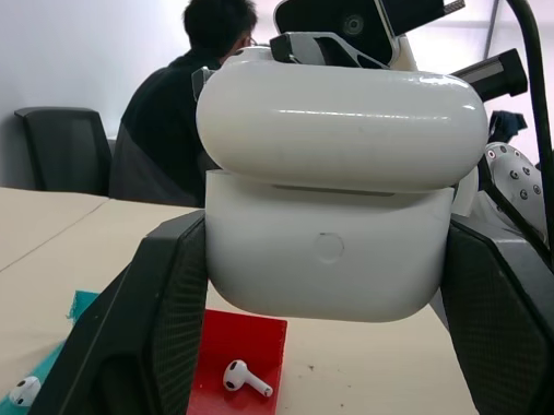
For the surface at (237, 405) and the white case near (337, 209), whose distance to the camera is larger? the surface at (237, 405)
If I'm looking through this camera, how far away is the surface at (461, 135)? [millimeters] 74 millimeters
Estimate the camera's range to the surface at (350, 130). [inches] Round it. 3 inches
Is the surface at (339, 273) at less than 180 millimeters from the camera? yes
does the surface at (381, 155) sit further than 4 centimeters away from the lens yes
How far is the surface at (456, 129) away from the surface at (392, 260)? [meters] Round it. 0.03 meters
